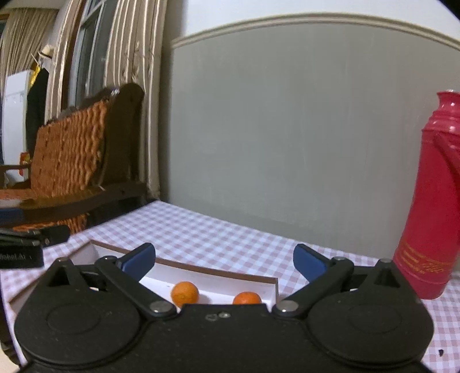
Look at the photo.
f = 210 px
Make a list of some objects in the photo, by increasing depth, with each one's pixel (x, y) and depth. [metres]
- orange fruit: [246, 297], 0.253 m
- orange fruit: [183, 292], 0.254 m
- white cardboard box: [214, 286], 0.294 m
- beige curtain: [134, 48], 0.599 m
- wooden chair: [85, 160], 0.609 m

